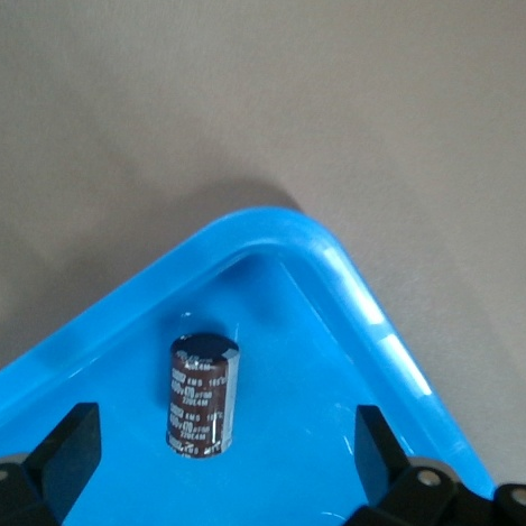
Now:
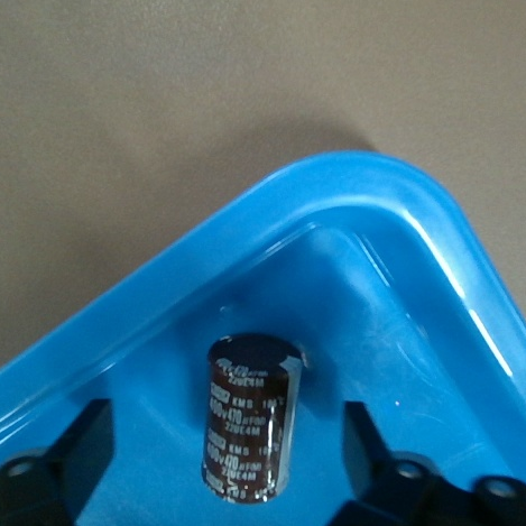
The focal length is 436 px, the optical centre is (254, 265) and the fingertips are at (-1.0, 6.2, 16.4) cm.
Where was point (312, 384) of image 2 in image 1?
[249, 370]
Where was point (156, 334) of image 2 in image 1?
[131, 334]
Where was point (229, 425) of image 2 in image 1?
[185, 399]
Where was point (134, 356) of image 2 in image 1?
[113, 351]
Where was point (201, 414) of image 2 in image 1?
[165, 394]
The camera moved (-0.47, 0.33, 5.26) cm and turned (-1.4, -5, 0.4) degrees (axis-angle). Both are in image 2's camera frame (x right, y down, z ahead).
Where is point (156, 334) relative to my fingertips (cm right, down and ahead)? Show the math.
Match in image 1: (131, 334)
Lens distortion: small
Corrected for the turn = (131, 334) rotated by (1.4, 5, -0.4) degrees = (172, 323)
Disparity in x = 172 - 156 = 16 px
Pixels from centre = 172 - 254 = -82 px
Depth = (focal length · move right - pixels from centre · move ahead) / disparity = (436 · (-0.47) - (-82) · 5.26) / 16 = (-204.92 - (-431.32)) / 16 = 226.4 / 16 = 14.2 cm
Right of the camera = (x - centre x) · depth / focal length = (156 - 254) · 14.2 / 436 = -3.2 cm
Down from the camera = (y - centre y) · depth / focal length = (334 - 265) · 14.2 / 436 = 2.2 cm
Offset = (right, down, depth) - fingertips = (-3.2, 2.2, 14.2) - (-1.0, 6.2, 16.4) = (-2.2, -4.0, -2.2) cm
Between the fingers? no
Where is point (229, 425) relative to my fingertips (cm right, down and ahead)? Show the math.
Match in image 1: (185, 399)
Lens distortion: small
Corrected for the turn = (185, 399) rotated by (1.4, 5, -0.4) degrees = (225, 387)
Disparity in y = 387 - 425 = -38 px
Pixels from centre = 387 - 265 = 122 px
Depth = (focal length · move down - pixels from centre · move ahead) / disparity = (436 · 0.33 - 122 · 5.26) / (-38) = (143.88 - 641.72) / (-38) = -497.84 / (-38) = 13.1 cm
Right of the camera = (x - centre x) · depth / focal length = (229 - 254) · 13.1 / 436 = -0.8 cm
Down from the camera = (y - centre y) · depth / focal length = (425 - 265) · 13.1 / 436 = 4.8 cm
Offset = (right, down, depth) - fingertips = (-0.8, 4.8, 13.1) - (-1.0, 6.2, 16.4) = (0.2, -1.4, -3.3) cm
Between the fingers? maybe
